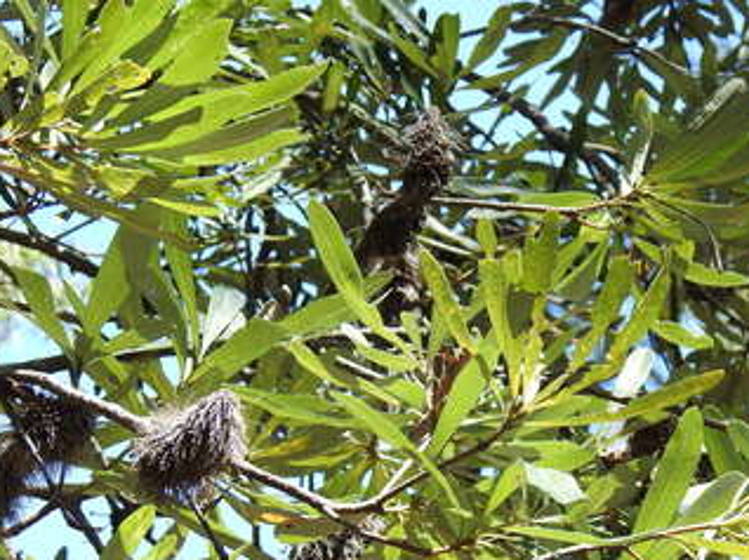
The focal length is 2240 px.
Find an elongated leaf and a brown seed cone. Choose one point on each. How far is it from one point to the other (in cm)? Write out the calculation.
Elongated leaf: pixel (340, 264), depth ≈ 125.9 cm
Brown seed cone: pixel (191, 448), depth ≈ 126.8 cm
Gap in the image plane ≈ 13.3 cm
Depth gap = 126.8 - 125.9 = 0.9 cm
Straight-line distance = √(gap in the image plane² + depth gap²) = √(13.3² + 0.9²) = 13.3 cm
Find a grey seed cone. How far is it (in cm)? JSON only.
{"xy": [20, 460], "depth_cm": 141.7}
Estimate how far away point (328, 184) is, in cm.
194.6
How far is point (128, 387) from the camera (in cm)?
140.7
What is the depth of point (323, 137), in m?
1.90
